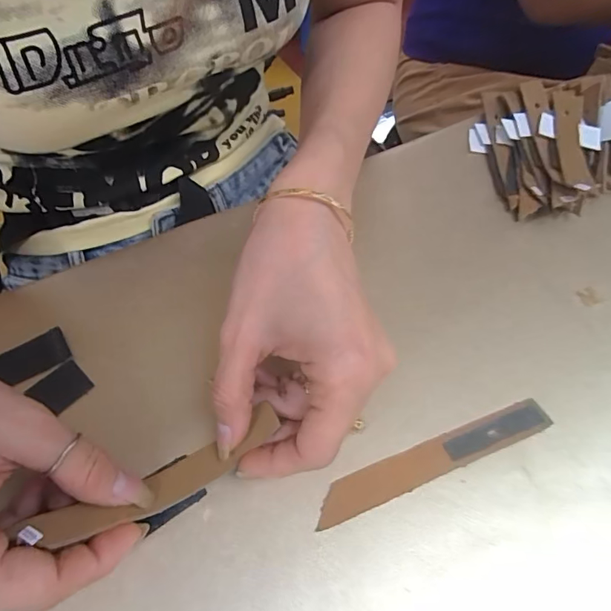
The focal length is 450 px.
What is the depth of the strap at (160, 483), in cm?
19.9
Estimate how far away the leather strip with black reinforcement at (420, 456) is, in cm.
21.9
